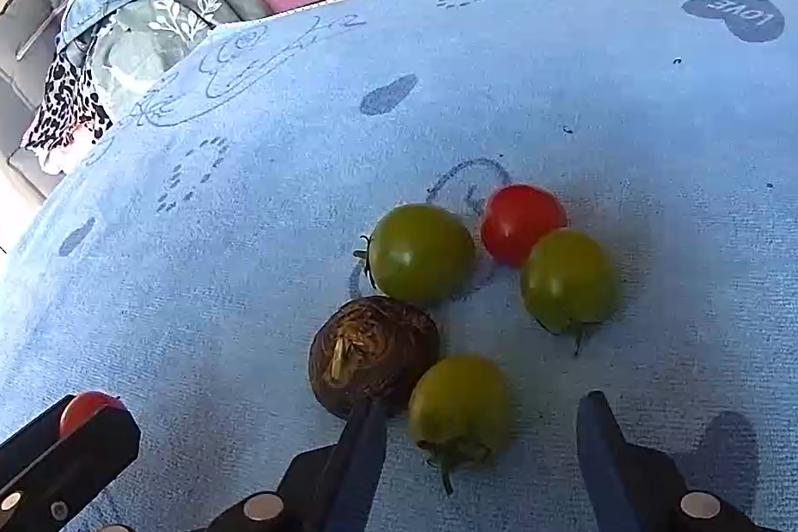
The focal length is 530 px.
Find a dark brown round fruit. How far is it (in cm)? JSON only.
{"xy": [375, 349], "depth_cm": 14.6}
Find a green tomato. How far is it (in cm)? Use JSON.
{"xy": [461, 403], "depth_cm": 12.7}
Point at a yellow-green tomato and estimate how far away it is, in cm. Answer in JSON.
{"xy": [566, 275], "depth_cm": 14.4}
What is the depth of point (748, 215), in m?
0.17
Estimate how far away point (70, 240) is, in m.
0.29
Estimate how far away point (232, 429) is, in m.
0.17
